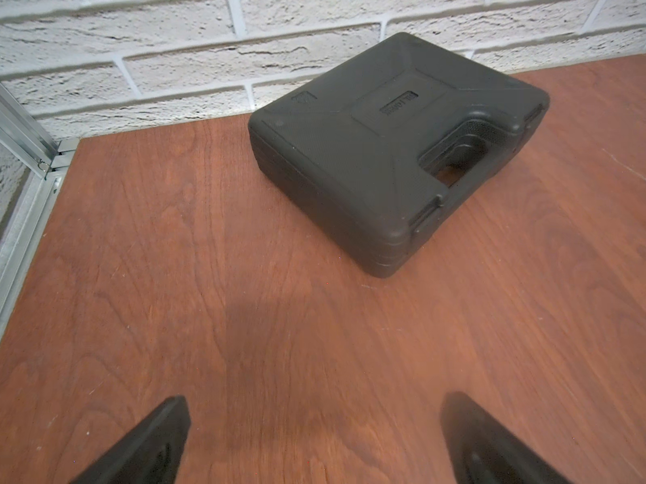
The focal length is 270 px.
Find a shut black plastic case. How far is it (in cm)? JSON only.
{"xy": [393, 155], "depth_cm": 22.2}
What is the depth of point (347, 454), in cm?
18.0
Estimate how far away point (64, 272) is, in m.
0.262
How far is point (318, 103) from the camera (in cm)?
26.3
